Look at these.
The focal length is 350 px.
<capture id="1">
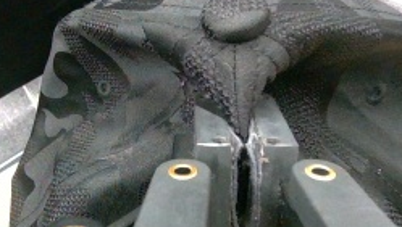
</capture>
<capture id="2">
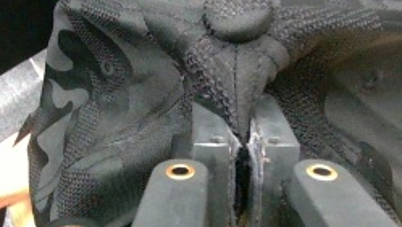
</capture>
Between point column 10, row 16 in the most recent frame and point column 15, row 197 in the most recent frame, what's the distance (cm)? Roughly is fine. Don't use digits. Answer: One hundred twelve centimetres.
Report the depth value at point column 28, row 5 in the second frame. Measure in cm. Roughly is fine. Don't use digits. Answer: One hundred thirty centimetres.
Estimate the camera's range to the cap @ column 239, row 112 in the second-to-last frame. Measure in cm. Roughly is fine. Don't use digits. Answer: Nine centimetres.
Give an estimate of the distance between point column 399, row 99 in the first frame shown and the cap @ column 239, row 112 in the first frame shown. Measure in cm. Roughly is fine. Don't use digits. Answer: Seven centimetres.
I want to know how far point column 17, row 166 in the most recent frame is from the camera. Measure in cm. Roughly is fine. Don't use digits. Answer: Thirty-nine centimetres.
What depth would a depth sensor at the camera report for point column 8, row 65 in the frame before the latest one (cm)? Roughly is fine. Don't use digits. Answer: One hundred thirty-seven centimetres.
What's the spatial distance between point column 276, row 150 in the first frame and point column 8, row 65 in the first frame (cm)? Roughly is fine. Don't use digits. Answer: One hundred fifty-one centimetres.
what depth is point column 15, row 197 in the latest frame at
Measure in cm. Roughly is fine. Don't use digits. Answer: Thirty-nine centimetres.
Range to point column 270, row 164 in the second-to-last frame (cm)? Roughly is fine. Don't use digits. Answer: Eight centimetres.
